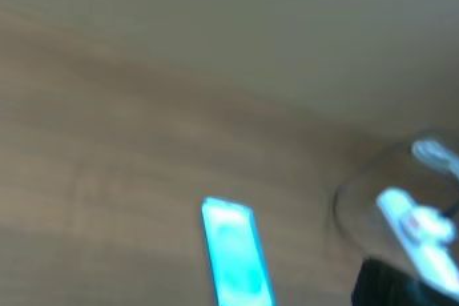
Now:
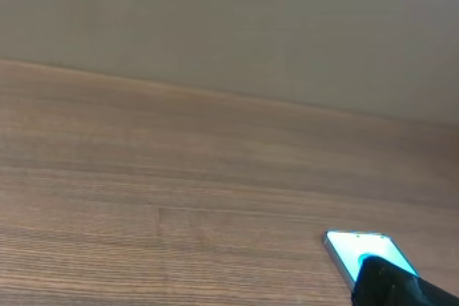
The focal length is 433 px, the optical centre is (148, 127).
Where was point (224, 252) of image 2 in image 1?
[120, 207]
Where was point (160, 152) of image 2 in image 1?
[92, 115]
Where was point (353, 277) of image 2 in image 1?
[210, 239]
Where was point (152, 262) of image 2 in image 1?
[63, 208]
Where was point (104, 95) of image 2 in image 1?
[56, 51]
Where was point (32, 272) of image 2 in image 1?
out of view
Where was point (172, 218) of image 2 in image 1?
[87, 175]
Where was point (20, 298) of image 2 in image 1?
out of view
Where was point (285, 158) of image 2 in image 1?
[195, 136]
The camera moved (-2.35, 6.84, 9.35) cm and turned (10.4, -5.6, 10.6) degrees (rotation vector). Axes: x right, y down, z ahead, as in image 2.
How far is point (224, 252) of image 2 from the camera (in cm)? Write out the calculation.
Same point in image 1: (120, 207)
Lens distortion: small
Without the rotation = (120, 207) rotated by (-10.4, 5.6, -10.6) degrees = (185, 292)
Disparity in y = 292 - 252 = 40 px
Pixels from centre = 292 - 127 = 165 px
Depth = (focal length * move down - pixels from centre * move ahead) / disparity = (433 * 6.84 - 165 * 9.35) / 40 = (2961.72 - 1542.75) / 40 = 1418.97 / 40 = 35.5 cm
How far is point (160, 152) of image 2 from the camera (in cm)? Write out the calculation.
Same point in image 1: (92, 115)
Lens distortion: small
Without the rotation = (92, 115) rotated by (-10.4, 5.6, -10.6) degrees = (140, 200)
Disparity in y = 200 - 152 = 48 px
Pixels from centre = 200 - 127 = 73 px
Depth = (focal length * move down - pixels from centre * move ahead) / disparity = (433 * 6.84 - 73 * 9.35) / 48 = (2961.72 - 682.55) / 48 = 2279.17 / 48 = 47.5 cm
